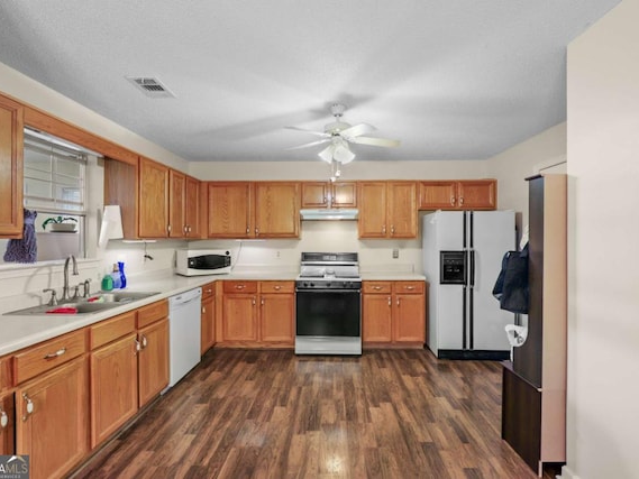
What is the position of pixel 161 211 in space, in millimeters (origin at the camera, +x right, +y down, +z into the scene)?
(-1662, -295, 3321)

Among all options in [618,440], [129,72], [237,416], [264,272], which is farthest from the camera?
[264,272]

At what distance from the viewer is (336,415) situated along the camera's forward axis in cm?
256

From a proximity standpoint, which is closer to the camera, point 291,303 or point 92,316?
point 92,316

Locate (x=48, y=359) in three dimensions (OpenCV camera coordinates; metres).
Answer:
(-1.43, 0.63, 1.67)

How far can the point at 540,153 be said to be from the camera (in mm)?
3361

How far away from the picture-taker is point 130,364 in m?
2.34

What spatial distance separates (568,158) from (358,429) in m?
2.27

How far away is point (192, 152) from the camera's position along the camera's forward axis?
13.4 feet

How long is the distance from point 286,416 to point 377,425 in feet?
2.35

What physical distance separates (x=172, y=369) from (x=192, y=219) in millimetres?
1916

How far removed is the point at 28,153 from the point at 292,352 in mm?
3220

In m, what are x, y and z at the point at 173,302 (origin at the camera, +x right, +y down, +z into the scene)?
(-1.37, 0.59, 2.96)

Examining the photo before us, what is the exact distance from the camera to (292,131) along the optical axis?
3304mm

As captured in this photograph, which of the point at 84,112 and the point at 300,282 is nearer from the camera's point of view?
the point at 84,112

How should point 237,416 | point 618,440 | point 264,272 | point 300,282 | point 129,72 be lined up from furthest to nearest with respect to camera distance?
point 264,272 → point 300,282 → point 237,416 → point 129,72 → point 618,440

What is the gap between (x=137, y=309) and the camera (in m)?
2.43

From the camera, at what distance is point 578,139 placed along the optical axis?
1.77 metres

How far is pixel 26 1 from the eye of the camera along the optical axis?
1514mm

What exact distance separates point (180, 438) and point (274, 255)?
271 centimetres

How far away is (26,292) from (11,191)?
0.84 m

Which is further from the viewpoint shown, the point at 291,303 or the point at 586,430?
the point at 291,303

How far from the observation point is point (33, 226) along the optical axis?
2.11 m
